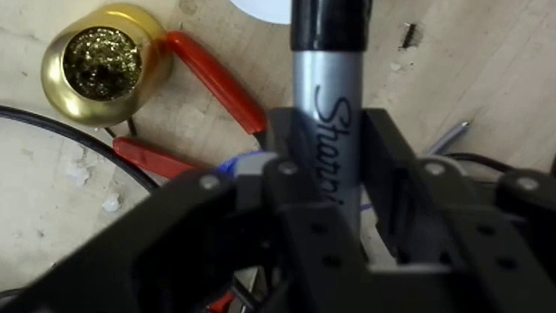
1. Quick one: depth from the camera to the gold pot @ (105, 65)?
32.5 cm
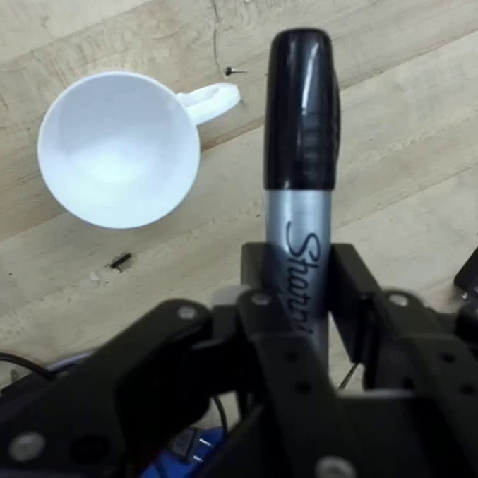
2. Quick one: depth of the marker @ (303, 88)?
15.5 cm
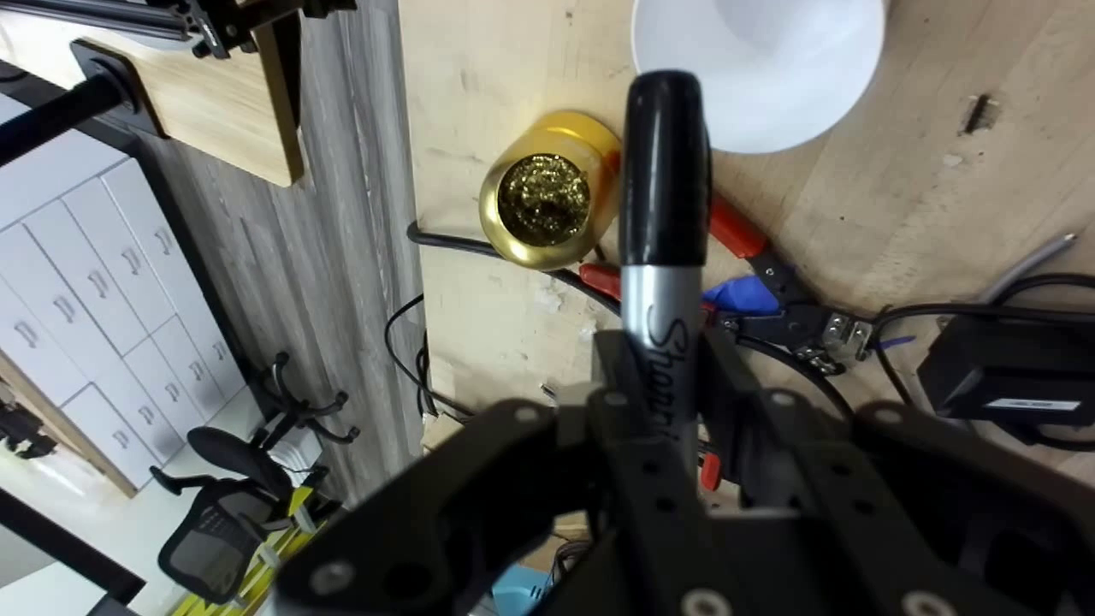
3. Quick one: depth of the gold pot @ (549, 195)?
30.7 cm
